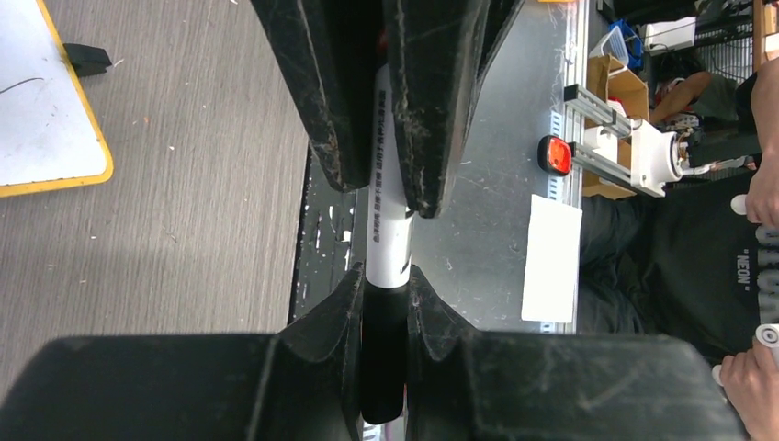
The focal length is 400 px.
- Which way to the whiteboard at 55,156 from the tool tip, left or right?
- Left.
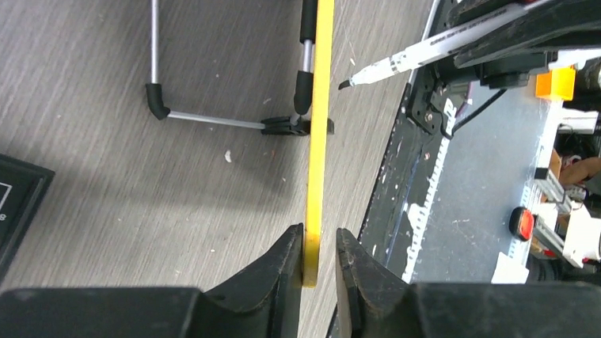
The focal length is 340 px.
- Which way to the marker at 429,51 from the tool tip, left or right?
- Right.
